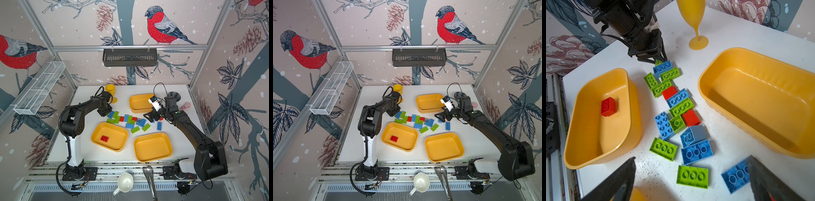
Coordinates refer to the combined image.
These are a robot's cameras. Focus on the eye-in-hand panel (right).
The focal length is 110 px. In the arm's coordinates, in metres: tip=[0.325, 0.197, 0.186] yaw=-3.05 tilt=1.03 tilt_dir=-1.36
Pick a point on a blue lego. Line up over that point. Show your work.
Blue lego: at (662, 67)
Spot straight below the gripper: (707, 168)
Offset right in the image ≈ -0.127 m
Offset up in the image ≈ 0.281 m
Image right, in the arm's axes = (cos(yaw), sin(yaw)) = (cos(-3.05), sin(-3.05)) = (-0.996, -0.091)
Image up, in the arm's axes = (-sin(yaw), cos(yaw)) = (0.091, -0.996)
Move = offset right * image right + offset up * image up = -0.127 * (-0.996, -0.091) + 0.281 * (0.091, -0.996) = (0.152, -0.268) m
Goal = tip + move = (0.325, 0.197) + (0.152, -0.268) = (0.477, -0.071) m
Length of the move = sqrt(0.152^2 + (-0.268)^2) = 0.308 m
Already lined up (within 0.02 m)? 0.308 >= 0.02, so no
